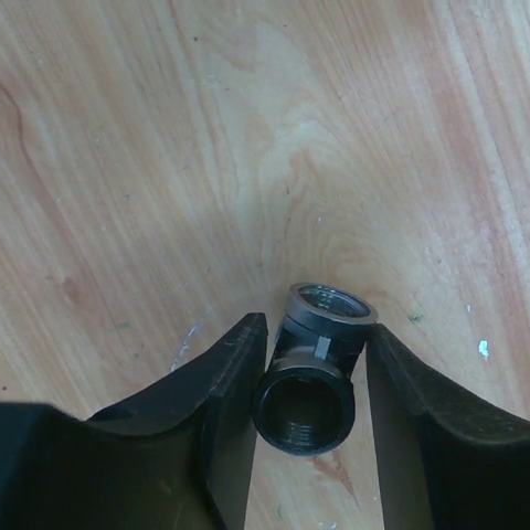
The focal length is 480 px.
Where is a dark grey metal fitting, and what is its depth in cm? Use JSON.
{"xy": [304, 398], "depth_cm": 12.2}
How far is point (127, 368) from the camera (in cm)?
16.9
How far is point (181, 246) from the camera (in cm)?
15.6
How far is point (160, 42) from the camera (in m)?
0.139
